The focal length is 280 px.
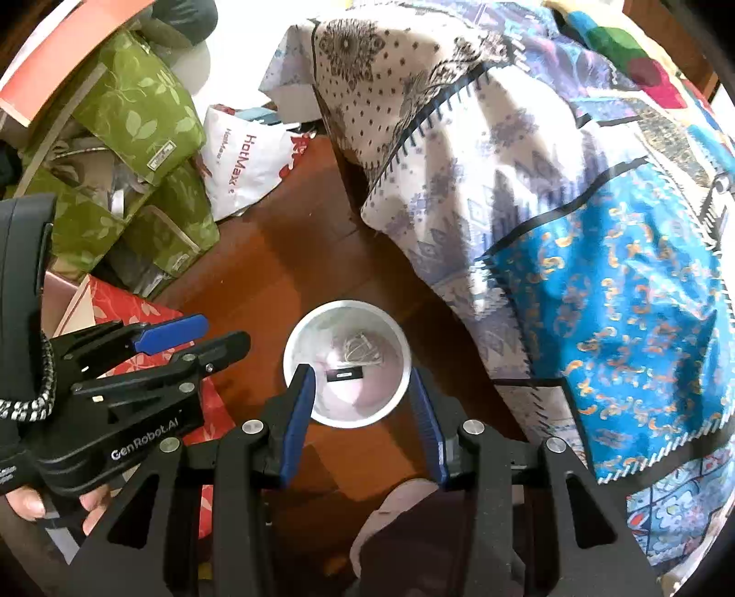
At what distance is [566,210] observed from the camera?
14.8 cm

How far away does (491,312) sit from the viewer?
0.220m

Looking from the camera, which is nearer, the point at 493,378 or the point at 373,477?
the point at 493,378

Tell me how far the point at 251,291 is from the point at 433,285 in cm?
51.0

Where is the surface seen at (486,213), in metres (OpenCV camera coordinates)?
(0.093, -0.066, 0.185)

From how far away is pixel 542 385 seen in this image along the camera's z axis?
185 mm

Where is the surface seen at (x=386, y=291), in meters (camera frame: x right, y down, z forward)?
(0.059, -0.026, 0.605)

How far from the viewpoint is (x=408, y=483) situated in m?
0.474

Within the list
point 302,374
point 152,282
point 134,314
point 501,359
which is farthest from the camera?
point 152,282

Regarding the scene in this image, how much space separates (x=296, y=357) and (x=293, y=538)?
473mm

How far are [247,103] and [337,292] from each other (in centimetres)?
72.3

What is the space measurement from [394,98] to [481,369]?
0.509 metres

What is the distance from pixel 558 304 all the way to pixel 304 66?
0.399 meters

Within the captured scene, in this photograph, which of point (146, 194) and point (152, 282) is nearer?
point (146, 194)

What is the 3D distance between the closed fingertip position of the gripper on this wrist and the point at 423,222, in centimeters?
14.5

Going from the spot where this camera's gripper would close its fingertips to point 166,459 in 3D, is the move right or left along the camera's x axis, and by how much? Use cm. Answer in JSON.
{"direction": "left", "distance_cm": 5.5}

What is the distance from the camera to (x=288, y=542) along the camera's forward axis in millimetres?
478

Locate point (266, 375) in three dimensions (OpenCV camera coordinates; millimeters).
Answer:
(-205, 159, 594)

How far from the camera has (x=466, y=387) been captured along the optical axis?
1.729 feet

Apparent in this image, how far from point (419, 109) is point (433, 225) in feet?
0.304

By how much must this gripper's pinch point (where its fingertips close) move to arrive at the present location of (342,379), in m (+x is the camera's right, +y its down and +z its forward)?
(-0.034, 0.112, 0.417)

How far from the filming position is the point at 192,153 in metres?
0.386

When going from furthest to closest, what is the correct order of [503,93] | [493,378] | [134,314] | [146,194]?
[134,314] > [146,194] > [493,378] > [503,93]

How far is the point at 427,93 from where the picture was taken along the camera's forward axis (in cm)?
14.9

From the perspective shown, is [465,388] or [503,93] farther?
[465,388]

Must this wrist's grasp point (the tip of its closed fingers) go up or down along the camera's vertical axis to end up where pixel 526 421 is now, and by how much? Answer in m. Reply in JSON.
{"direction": "down", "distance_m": 0.075}

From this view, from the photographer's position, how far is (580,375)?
15.4 centimetres
